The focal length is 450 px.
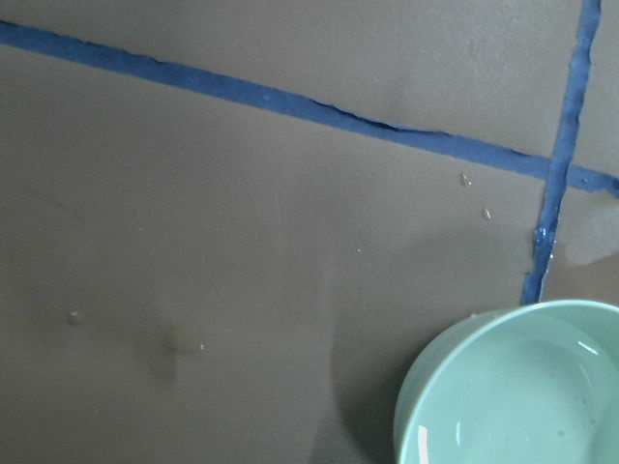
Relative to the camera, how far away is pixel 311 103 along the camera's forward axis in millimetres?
192

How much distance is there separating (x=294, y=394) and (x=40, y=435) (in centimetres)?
10.4

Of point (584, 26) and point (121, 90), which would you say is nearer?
point (121, 90)

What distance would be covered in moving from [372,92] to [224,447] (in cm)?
16.4

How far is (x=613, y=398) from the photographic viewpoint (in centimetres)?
19.7

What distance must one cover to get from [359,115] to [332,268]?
67 mm

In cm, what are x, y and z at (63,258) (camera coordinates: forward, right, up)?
(18.2, -10.0, -1.0)

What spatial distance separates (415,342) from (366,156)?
3.31 inches

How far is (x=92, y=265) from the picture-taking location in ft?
0.602

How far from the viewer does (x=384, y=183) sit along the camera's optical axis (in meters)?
0.195

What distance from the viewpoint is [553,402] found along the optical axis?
0.198m

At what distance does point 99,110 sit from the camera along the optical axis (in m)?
0.184

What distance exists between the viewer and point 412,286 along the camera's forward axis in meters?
0.197

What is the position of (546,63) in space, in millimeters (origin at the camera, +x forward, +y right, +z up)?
(204, 108, 78)

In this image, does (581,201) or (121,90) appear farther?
(581,201)

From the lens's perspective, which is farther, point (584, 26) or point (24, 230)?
point (584, 26)

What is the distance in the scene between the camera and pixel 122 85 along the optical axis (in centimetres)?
18.5

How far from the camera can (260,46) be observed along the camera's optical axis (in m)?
0.191

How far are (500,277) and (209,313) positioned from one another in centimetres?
12.8

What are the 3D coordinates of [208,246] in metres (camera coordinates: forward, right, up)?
(0.188, -0.042, -0.005)

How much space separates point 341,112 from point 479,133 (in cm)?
6.2
